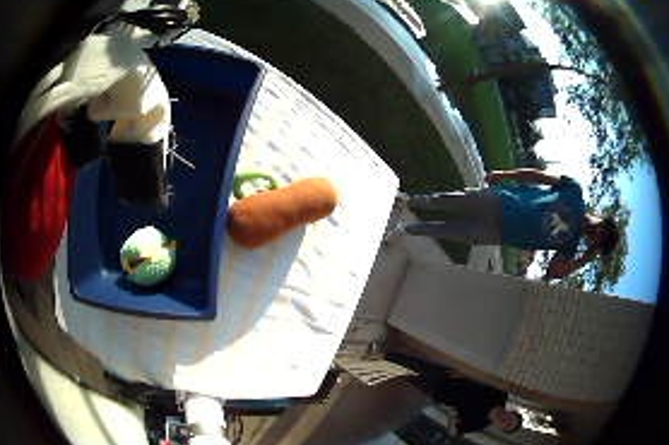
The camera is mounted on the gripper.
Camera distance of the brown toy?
Looks like 25.0 centimeters.
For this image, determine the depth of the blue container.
Maybe 23.3 centimeters.
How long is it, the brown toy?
It's 17.8 centimeters long.
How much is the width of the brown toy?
I'd estimate 6.7 centimeters.
